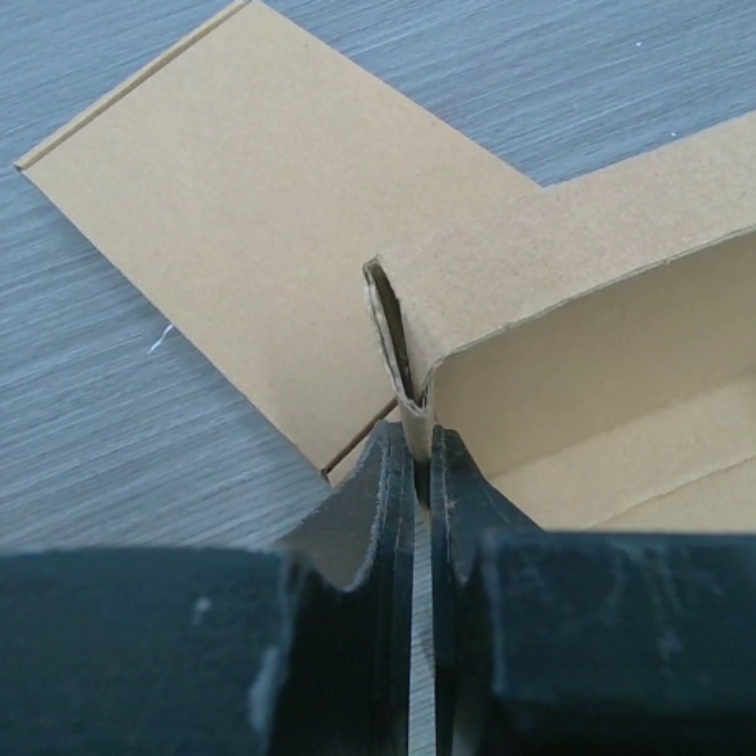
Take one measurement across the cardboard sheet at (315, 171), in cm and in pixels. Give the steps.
Physical span ≈ 13.0 cm
Endpoints: (170, 319), (394, 91)
Span in pixels = √((394 − 170)² + (319 − 91)²) = 320 px
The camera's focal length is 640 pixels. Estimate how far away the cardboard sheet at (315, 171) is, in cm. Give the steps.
Distance from the camera = focal length × physical span ÷ span in pixels = 640 × 13.0 ÷ 320 = 26.0 cm
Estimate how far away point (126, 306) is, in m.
0.272
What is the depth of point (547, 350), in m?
0.167
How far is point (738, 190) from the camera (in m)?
0.126
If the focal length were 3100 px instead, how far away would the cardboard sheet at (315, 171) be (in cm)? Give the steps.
Distance from the camera = focal length × physical span ÷ span in pixels = 3100 × 13.0 ÷ 320 = 125.9 cm
